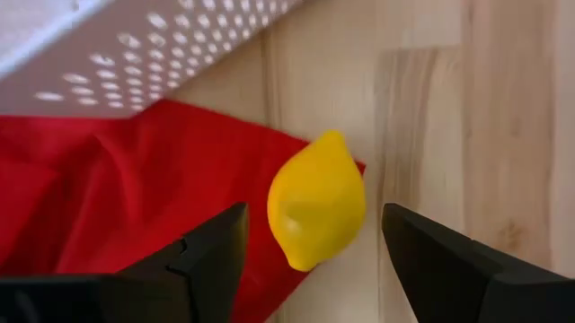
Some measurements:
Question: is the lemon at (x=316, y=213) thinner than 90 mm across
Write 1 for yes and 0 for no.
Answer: 1

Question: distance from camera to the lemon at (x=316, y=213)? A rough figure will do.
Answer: 12 cm

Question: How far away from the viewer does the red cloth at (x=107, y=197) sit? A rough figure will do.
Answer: 16 cm

